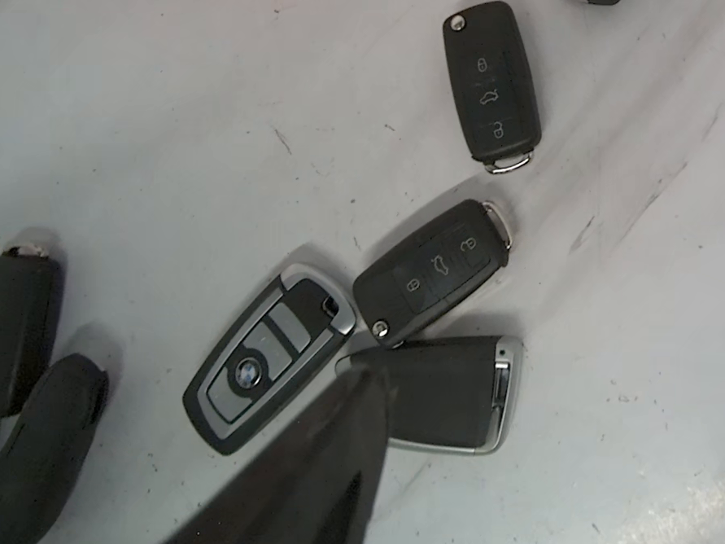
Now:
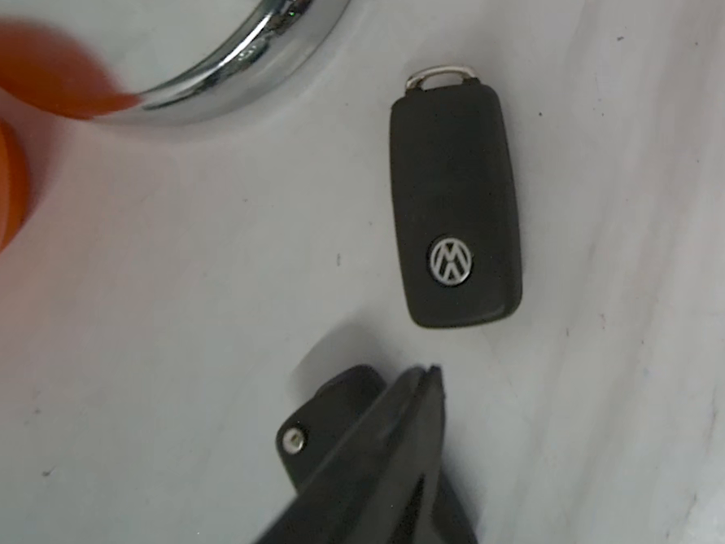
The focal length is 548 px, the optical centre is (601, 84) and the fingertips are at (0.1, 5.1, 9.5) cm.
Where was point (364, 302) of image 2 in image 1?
out of view
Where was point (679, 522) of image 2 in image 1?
[669, 176]
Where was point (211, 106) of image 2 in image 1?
out of view
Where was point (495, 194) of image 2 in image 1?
out of view
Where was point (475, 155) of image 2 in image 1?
out of view
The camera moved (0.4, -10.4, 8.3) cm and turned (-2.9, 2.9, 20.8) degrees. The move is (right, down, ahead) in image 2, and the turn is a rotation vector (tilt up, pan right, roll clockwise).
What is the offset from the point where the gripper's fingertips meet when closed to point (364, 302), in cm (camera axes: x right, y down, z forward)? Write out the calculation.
In image 1: out of view, so can't triangulate
Depth ≈ 17.2 cm
Right of the camera ≈ -7.4 cm
Down from the camera ≈ 6.4 cm
Offset = (right, down, depth) − fingertips = (-7.4, 6.4, 17.2) − (0.1, 5.1, 9.5) = (-7.5, 1.3, 7.7) cm
Would closing now pinch that exact spot? no
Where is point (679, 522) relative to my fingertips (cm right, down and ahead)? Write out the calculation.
In image 1: (669, 176)
Lens distortion: small
With the camera's turn undone = (669, 176) rotated by (2.9, -2.9, -20.8) degrees = (664, 123)
Parallax in y = 123 − 522 = -399 px
Pixels from centre = 123 − 84 = 39 px
Depth = (focal length × move down − pixels from centre × move ahead) / parallax = (548 × (-10.4) − 39 × 8.3) / (-399) = (-5699.2 − 323.7) / (-399) = -6022.9 / (-399) = 15.1 cm
Right of the camera ≈ 2.2 cm
Down from the camera ≈ 11.3 cm
Offset = (right, down, depth) − fingertips = (2.2, 11.3, 15.1) − (0.1, 5.1, 9.5) = (2.1, 6.2, 5.6) cm
Would closing now pinch that exact spot? no
